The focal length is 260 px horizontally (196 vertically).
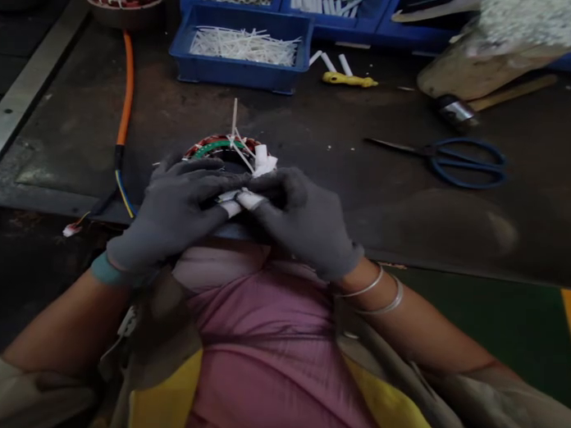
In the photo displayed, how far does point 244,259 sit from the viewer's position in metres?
0.440

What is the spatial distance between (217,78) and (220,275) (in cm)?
41.1

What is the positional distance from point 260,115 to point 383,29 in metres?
0.259

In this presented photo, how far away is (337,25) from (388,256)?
453mm

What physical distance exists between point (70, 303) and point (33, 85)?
1.362ft

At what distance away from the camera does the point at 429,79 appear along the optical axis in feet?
1.400

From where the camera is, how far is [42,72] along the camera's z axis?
293 mm

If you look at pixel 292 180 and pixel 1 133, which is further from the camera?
pixel 1 133

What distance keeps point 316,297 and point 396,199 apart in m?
0.218

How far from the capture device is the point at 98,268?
0.212 meters

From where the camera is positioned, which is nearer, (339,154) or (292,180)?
(292,180)

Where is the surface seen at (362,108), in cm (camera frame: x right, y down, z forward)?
(12.0, -22.2, 41.1)

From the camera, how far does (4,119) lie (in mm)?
276

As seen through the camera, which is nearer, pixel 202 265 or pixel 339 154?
pixel 339 154

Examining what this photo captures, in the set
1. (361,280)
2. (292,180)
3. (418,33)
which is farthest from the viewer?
(418,33)

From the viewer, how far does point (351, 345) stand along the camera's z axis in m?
0.280

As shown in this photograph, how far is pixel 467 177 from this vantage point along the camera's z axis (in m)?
0.428

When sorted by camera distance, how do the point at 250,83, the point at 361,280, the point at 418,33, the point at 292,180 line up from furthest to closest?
the point at 418,33 > the point at 250,83 > the point at 361,280 > the point at 292,180

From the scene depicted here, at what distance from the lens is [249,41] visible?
352mm

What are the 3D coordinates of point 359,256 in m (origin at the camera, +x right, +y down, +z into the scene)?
(0.066, 0.051, 0.274)

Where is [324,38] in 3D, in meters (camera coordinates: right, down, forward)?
(0.070, -0.401, 0.414)

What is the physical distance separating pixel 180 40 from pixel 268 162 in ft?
0.901

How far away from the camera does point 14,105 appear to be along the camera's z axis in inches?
11.01
